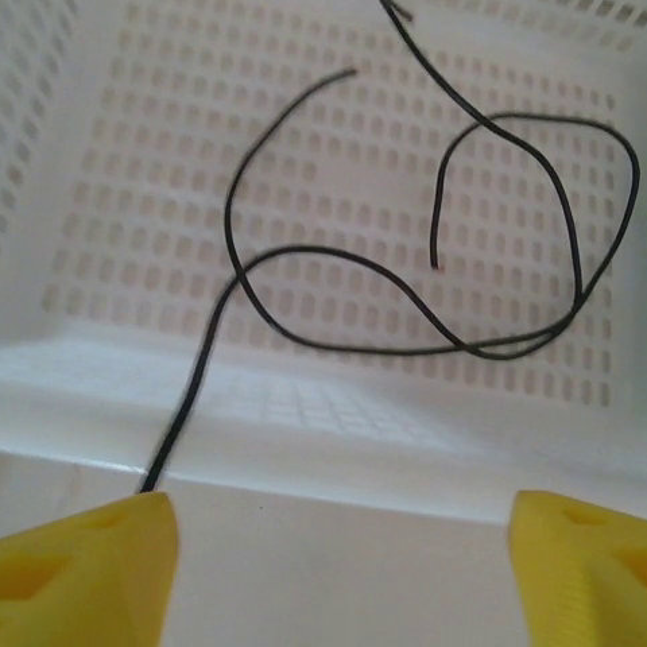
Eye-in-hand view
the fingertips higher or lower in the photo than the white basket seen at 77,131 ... lower
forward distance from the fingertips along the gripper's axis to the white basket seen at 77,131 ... 0.170 meters
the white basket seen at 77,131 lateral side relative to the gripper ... left
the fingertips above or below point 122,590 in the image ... above
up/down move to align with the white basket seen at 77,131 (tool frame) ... 0.048 meters up
